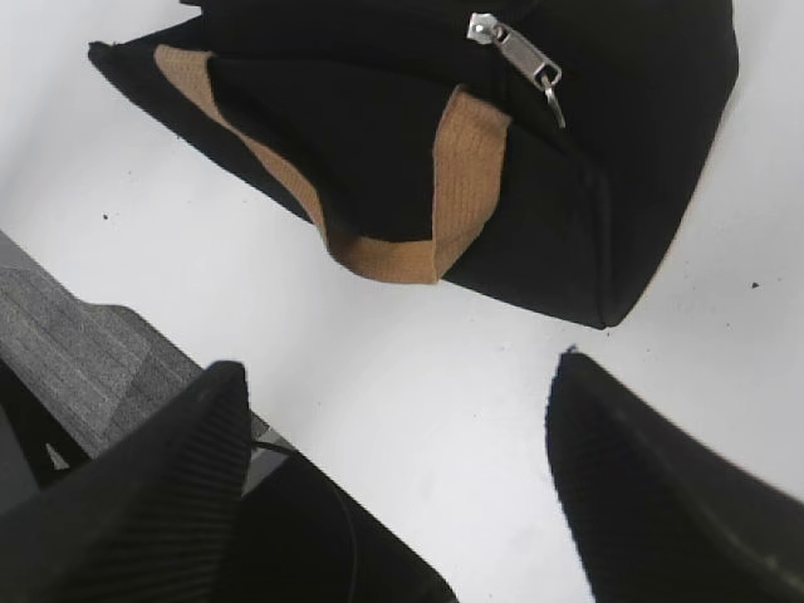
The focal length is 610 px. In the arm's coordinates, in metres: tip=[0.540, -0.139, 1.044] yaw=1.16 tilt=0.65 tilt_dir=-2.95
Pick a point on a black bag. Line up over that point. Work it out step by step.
Black bag: pixel (403, 135)
Where the gripper would land: (565, 359)
Gap right in the image ~ -0.044 m
Gap up in the image ~ 0.096 m
Image right, in the arm's axes = (cos(yaw), sin(yaw)) = (cos(1.16), sin(1.16)) = (0.399, 0.917)
Image up, in the arm's axes = (-sin(yaw), cos(yaw)) = (-0.917, 0.399)
Move = gap right * image right + gap up * image up = -0.044 * (0.399, 0.917) + 0.096 * (-0.917, 0.399) = (-0.106, -0.002) m
Goal = tip + move = (0.540, -0.139) + (-0.106, -0.002) = (0.434, -0.141) m
Length of the move = sqrt((-0.106)**2 + (-0.002)**2) = 0.106 m
Lined up before the move (within 0.02 m)? 0.106 >= 0.02, so no
